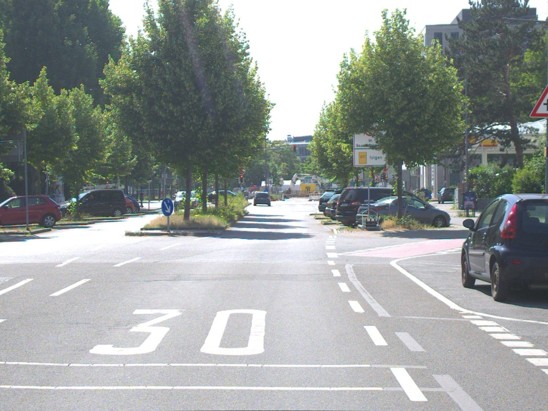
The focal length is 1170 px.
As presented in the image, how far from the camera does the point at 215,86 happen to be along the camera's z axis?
1672 inches

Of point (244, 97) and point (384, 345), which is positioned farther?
point (244, 97)

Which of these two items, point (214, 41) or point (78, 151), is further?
point (78, 151)

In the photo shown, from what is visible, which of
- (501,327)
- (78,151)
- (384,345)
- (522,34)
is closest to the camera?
(384,345)

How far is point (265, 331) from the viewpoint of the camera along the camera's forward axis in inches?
494

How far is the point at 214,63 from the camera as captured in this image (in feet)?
140

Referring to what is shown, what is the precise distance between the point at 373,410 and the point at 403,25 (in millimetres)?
36244

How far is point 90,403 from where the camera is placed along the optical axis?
834 centimetres

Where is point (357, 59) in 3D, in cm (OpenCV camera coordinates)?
(312, -543, 4401)

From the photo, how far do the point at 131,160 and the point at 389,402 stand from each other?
69553 millimetres

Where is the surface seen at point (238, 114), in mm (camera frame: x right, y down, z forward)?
(-1289, -3254, 42132)

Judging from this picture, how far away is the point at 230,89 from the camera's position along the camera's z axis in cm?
4260

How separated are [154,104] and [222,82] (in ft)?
8.59

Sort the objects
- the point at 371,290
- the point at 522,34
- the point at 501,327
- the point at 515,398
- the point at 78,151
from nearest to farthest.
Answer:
1. the point at 515,398
2. the point at 501,327
3. the point at 371,290
4. the point at 78,151
5. the point at 522,34

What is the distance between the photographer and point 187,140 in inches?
1703

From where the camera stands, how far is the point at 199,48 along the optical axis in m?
42.8

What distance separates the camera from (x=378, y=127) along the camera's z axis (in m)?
45.5

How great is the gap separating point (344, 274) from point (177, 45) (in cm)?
2404

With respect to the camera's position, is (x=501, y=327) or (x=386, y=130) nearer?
(x=501, y=327)

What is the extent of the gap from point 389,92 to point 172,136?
26.4ft

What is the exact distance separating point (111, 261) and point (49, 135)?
104 ft

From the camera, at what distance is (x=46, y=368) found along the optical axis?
9999 mm

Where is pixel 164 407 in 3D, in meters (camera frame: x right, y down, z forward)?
(-0.77, 1.41, 8.26)
